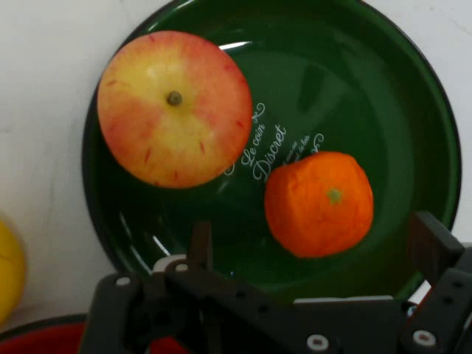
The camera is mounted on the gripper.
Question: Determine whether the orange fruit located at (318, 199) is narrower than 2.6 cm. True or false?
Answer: false

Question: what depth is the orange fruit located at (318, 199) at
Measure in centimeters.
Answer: Depth: 23.5 cm.

